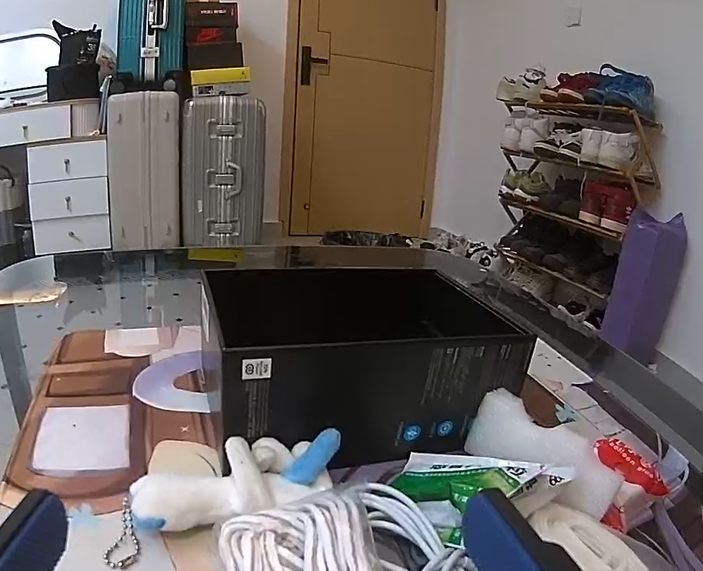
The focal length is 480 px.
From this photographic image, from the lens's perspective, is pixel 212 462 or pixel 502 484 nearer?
pixel 502 484

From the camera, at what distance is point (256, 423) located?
0.210 m

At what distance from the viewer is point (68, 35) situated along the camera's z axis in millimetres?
1513

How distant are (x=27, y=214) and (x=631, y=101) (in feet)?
7.884

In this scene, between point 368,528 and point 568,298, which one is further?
point 568,298

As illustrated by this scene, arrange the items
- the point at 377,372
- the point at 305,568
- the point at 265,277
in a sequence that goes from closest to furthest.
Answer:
the point at 305,568 → the point at 377,372 → the point at 265,277

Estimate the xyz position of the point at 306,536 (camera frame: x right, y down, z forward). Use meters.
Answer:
(-0.014, 0.091, 0.155)

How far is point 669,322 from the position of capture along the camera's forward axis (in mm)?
1468

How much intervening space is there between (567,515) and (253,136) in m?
1.914

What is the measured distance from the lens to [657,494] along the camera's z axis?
0.224m

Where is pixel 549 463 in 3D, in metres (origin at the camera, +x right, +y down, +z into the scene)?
(0.110, 0.090, 0.225)

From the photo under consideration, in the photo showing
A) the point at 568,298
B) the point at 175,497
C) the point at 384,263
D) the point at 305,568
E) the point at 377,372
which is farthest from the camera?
the point at 568,298

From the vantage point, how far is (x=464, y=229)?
8.692ft

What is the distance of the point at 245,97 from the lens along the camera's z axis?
1.884m

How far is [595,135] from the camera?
145.9cm

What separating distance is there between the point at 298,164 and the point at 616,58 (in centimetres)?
171.7

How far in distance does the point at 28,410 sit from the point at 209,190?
1.765m

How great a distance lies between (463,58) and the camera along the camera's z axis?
2471 millimetres

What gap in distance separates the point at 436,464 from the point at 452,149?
268.9cm

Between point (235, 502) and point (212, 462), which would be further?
point (212, 462)

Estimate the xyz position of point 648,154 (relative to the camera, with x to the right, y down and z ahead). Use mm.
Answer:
(1066, -495, 1395)

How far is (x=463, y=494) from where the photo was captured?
0.177m

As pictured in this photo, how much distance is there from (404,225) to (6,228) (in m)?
2.202
